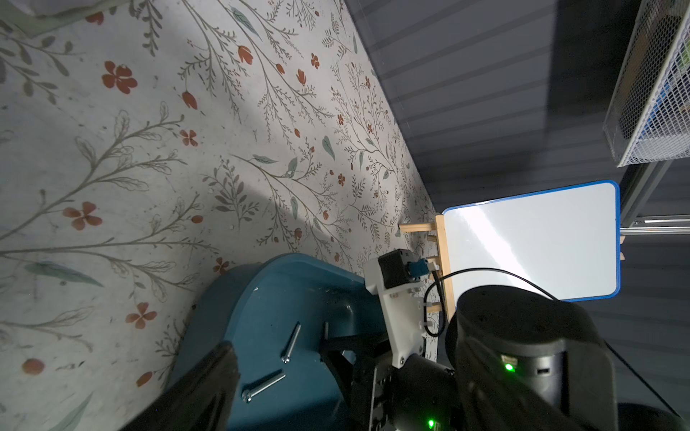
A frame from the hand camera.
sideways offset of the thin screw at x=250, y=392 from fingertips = left: 8 cm
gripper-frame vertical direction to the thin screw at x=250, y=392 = down
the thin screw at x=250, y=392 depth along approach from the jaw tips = 5 cm
